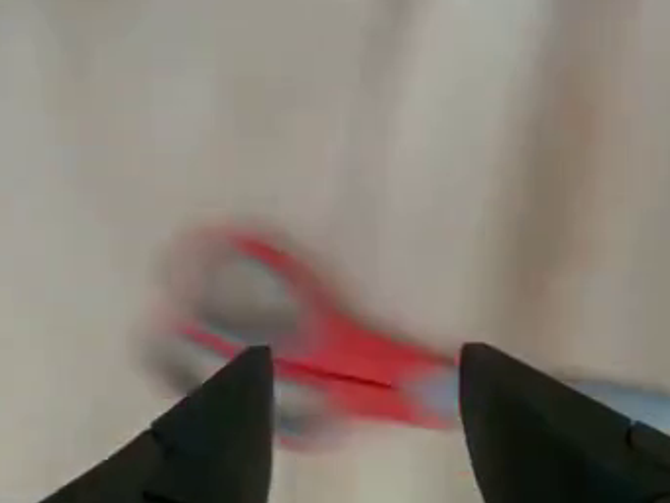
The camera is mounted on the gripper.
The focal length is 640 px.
Question: How far the fingers are from the red-handled scissors seen at column 250, row 295? Answer in a sentence.
Answer: From the end effector fingertips to the red-handled scissors seen at column 250, row 295 it is 12.1 centimeters.

